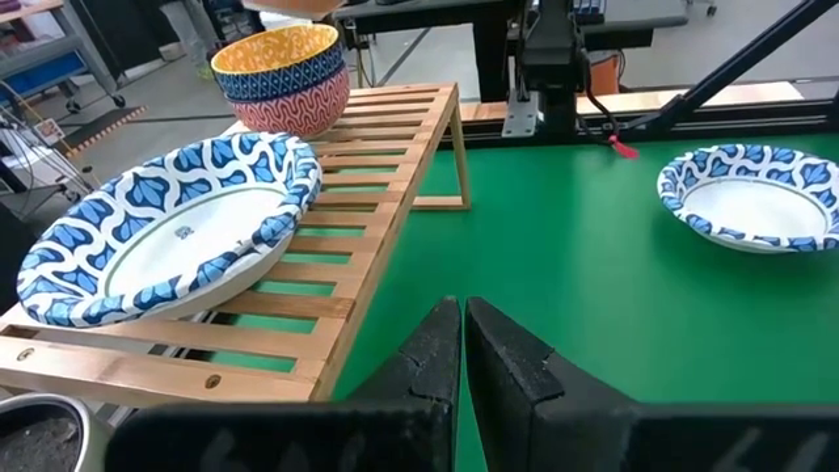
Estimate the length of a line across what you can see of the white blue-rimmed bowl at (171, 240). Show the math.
True size ~ 16.9 cm
Edge pixels: (20, 296), (320, 179)
Size in pixels = sqrt((320 - 20)**2 + (296 - 179)**2) = 322 px
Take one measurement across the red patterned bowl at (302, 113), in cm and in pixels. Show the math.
True size ~ 10.1 cm
Edge pixels: (246, 124), (348, 96)
Size in pixels = sqrt((348 - 246)**2 + (124 - 96)**2) = 106 px
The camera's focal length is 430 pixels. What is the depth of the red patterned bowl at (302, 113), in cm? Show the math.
Distance from the camera = focal length * true size / size in pixels = 430 * 10.1 / 106 = 41.0 cm
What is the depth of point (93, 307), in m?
0.198
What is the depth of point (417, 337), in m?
0.080
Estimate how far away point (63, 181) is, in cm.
276.6
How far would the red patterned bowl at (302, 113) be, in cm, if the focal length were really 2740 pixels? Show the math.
Distance from the camera = focal length * true size / size in pixels = 2740 * 10.1 / 106 = 261.1 cm
